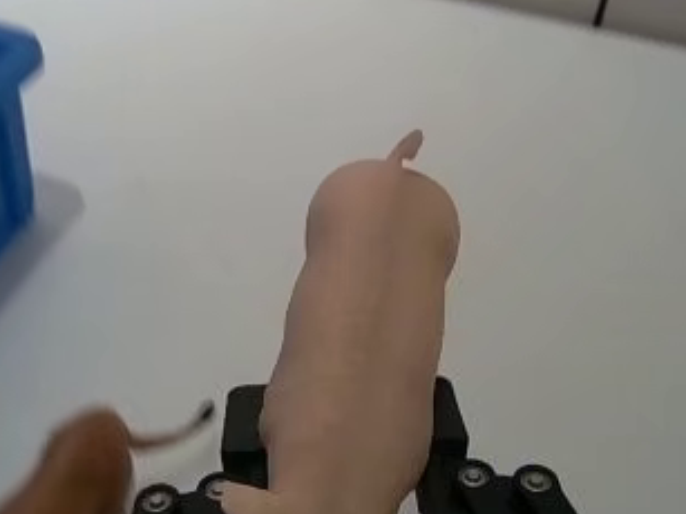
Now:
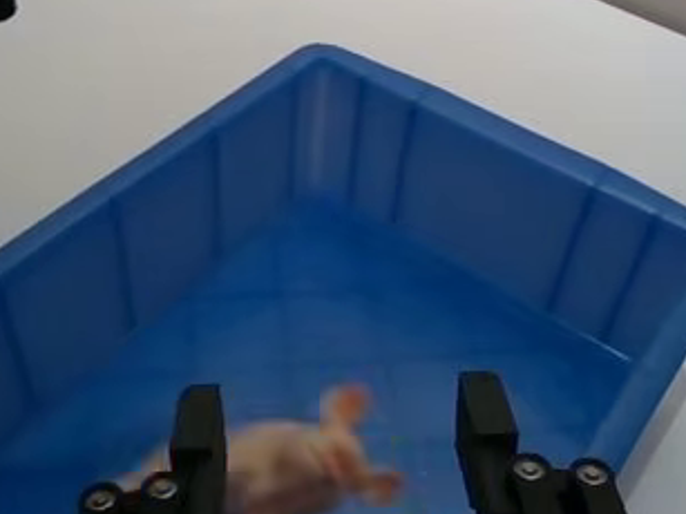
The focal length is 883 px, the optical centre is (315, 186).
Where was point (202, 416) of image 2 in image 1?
on the gripper
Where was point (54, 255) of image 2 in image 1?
out of view
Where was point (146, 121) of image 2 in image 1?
out of view
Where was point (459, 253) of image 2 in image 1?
out of view
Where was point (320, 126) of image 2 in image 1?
out of view
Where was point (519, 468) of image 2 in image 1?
on the gripper
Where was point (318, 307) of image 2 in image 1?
out of view
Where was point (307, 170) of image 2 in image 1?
out of view
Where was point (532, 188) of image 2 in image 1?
out of view
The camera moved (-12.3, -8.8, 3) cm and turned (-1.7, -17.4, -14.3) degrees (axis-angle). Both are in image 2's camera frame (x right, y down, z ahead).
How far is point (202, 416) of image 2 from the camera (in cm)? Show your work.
Match in image 1: it moves with the camera, so can't triangulate
Estimated depth ≈ 16.0 cm
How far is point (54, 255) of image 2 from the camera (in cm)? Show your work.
Match in image 1: out of view, so can't triangulate
Estimated depth ≈ 26.7 cm
